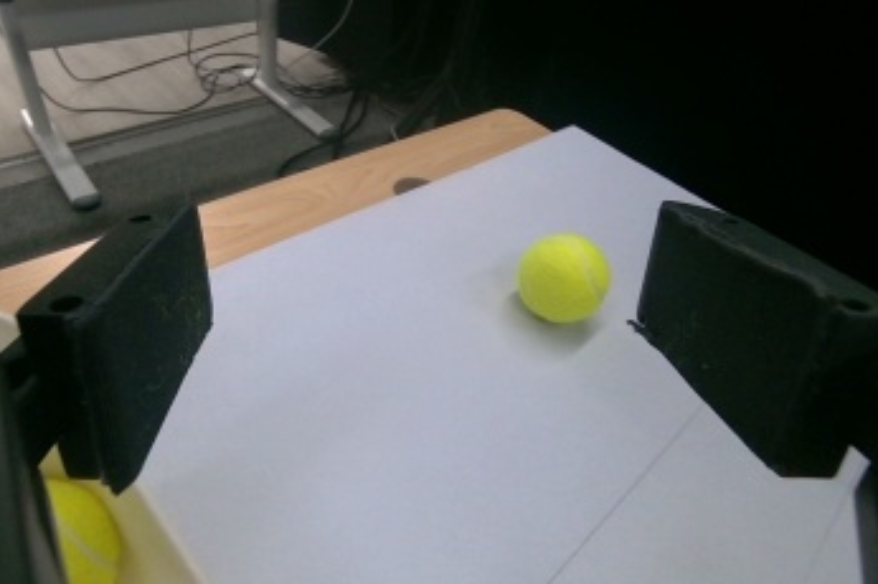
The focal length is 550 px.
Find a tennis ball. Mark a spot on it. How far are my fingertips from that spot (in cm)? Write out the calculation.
Where the fingertips would meet: at (414, 255), depth ≈ 10.8 cm
Tennis ball: at (564, 272), depth ≈ 38.6 cm
Ahead = object depth - fingertip depth = 38.6 - 10.8 = 27.8 cm
Right of the fingertips ≈ 11.7 cm
Down from the fingertips ≈ 0.0 cm
Straight-line distance = √(ahead² + right² + down²) = √(27.8² + 11.7² + 0.0²) = 30.2 cm
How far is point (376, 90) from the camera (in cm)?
208.9
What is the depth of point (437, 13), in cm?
171.0
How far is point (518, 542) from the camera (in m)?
0.296
